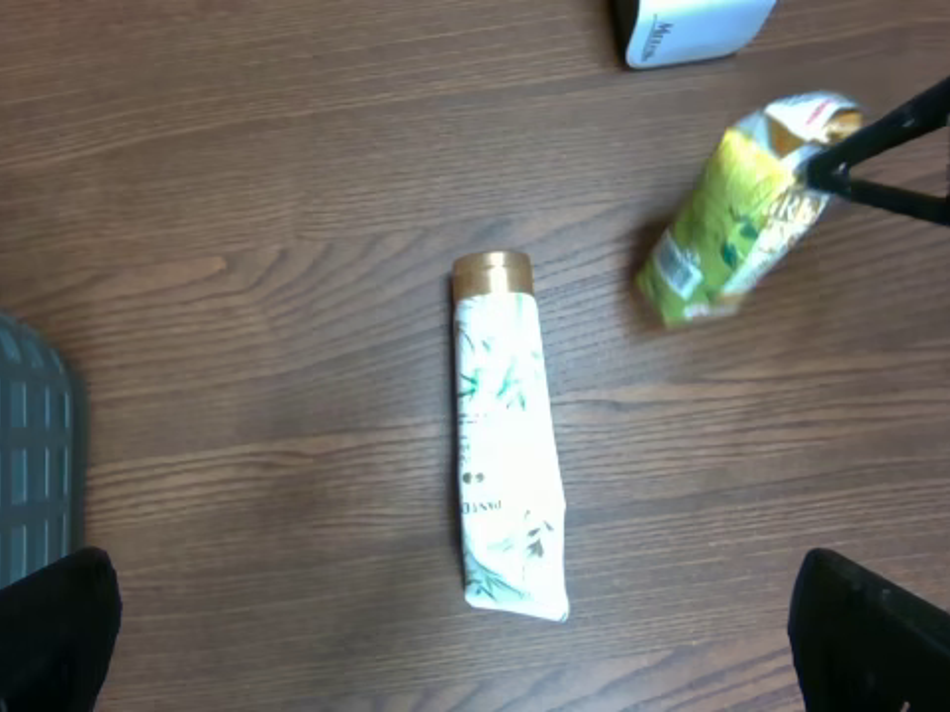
Is the white tube leftward or rightward of the gripper? Tell me briefly.
Answer:
Right!
With respect to the gripper, is the packet located on the left or on the right? Tell me briefly.
Answer:
The packet? right.
what's the forward distance to the packet from the fingertips along the gripper's pointing direction
Tell me briefly.
Answer:
241 mm forward.
Would the white tube remain out ahead of the end effector after it moves 120 mm forward? (Y/N)
Answer:
Y.
